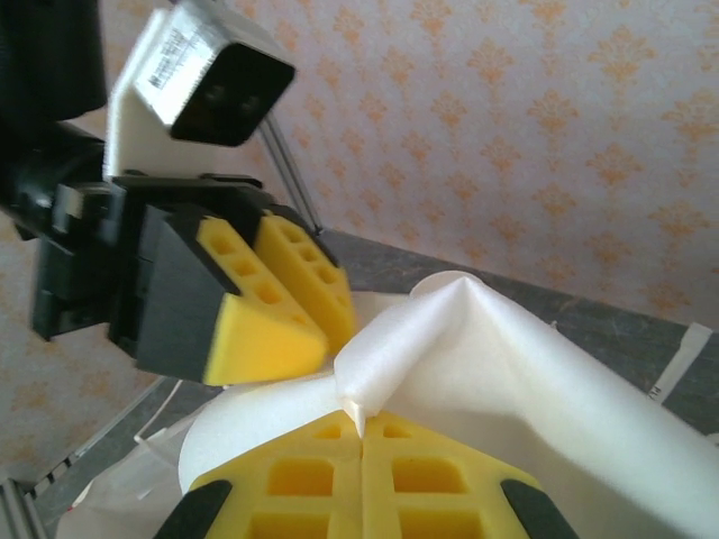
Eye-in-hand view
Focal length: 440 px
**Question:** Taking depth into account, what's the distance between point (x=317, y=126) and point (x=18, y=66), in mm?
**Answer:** Estimated: 677 mm.

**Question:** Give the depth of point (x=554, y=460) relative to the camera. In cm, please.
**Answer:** About 10.1 cm.

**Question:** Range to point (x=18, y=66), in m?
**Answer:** It's about 0.169 m away.

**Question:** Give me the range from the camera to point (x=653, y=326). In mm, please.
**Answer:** About 584 mm.

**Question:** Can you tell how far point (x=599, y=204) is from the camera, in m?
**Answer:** Around 0.549 m.

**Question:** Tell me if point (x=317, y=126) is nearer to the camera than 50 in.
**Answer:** yes

